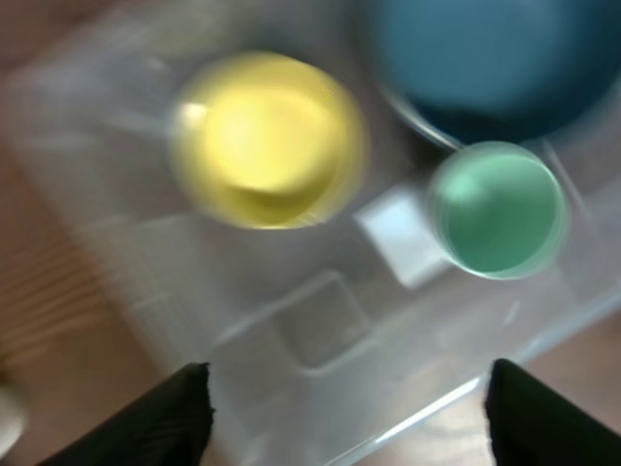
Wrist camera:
**Question:** Where along the depth axis is the spot at column 511, row 159, counting from the camera? Give it in millimetres.
**Answer:** 265 millimetres

**Question:** How much is the distance from the spot at column 22, row 96 to the spot at column 123, row 352? Give it in millimetres.
**Answer:** 248 millimetres

**Question:** Determine whether the spot at column 254, row 347 is located at a distance greater than 600 millimetres from the camera.
**Answer:** No

